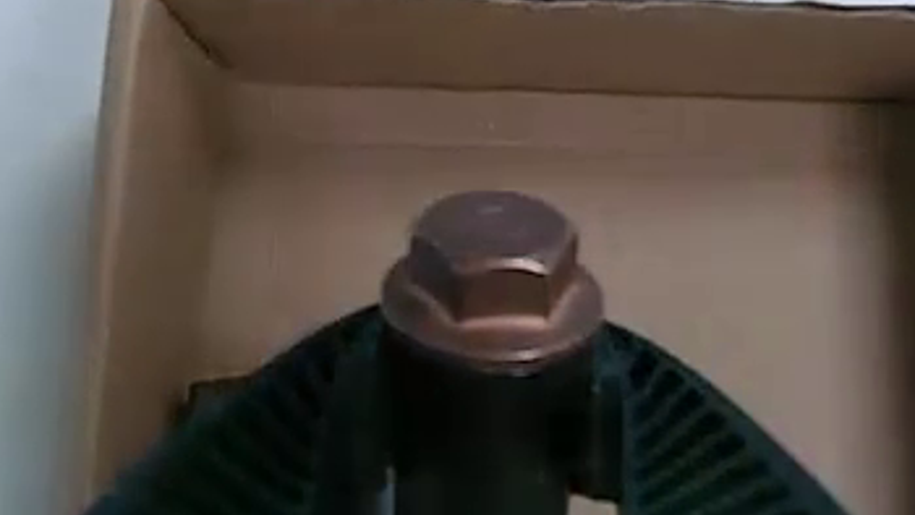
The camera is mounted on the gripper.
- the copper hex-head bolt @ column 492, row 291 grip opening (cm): 2.2
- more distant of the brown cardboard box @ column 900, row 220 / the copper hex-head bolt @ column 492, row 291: brown cardboard box
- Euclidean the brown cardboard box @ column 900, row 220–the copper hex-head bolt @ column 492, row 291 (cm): 12.1
